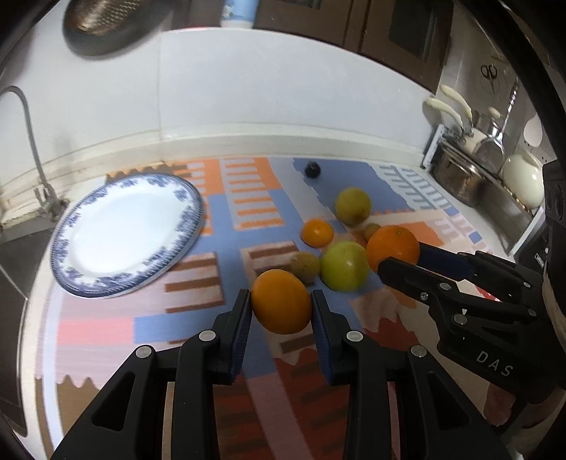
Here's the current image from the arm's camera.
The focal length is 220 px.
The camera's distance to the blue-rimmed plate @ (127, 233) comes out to 213 millimeters.
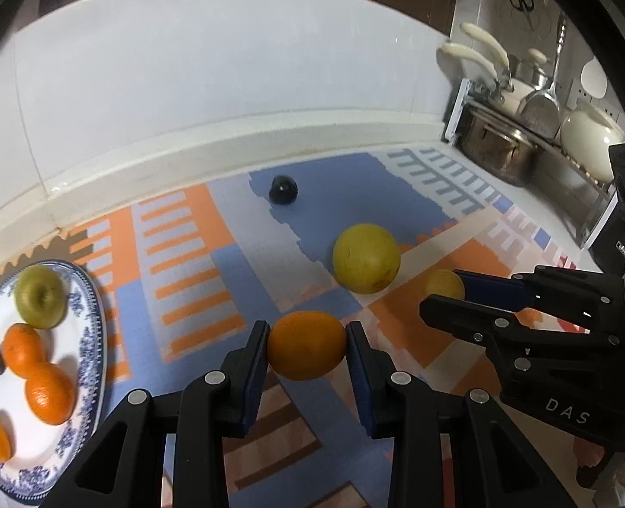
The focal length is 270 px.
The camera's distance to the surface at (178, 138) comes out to 255 millimeters.
